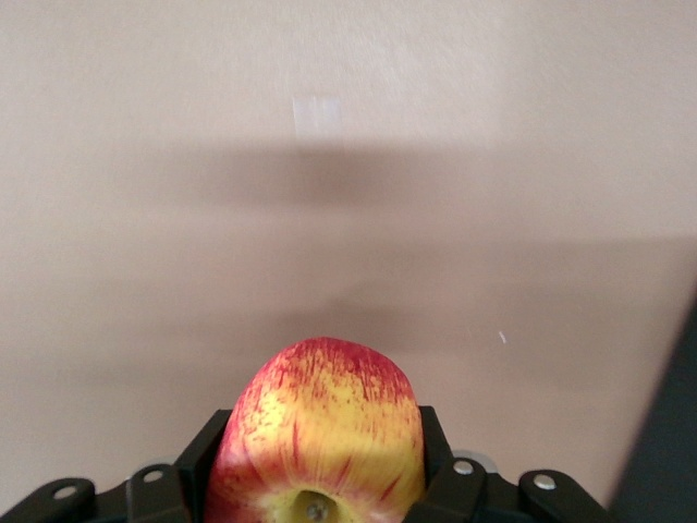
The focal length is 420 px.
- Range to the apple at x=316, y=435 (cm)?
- About 10.8 cm
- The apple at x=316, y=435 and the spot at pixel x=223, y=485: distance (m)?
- About 0.030 m
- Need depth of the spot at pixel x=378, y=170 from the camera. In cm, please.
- About 21.8 cm
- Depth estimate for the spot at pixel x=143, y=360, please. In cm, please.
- About 25.3 cm
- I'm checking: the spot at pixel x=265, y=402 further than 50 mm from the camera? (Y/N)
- Y
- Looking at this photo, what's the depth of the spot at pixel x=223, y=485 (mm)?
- About 112 mm
